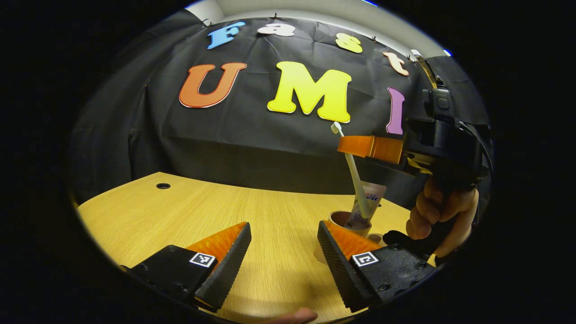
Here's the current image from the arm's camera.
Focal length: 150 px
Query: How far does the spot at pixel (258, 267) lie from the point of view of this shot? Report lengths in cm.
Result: Estimated at 16.5 centimetres.
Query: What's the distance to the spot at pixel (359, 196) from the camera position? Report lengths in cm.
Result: Somewhere near 17.7 centimetres.
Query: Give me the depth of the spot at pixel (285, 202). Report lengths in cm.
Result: Approximately 46.6 centimetres.
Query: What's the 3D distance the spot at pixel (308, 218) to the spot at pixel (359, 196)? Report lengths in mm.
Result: About 229 millimetres, straight-line.
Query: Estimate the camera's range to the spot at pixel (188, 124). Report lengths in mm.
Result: I'd estimate 461 millimetres.
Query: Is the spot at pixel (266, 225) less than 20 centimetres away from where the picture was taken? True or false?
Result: False.
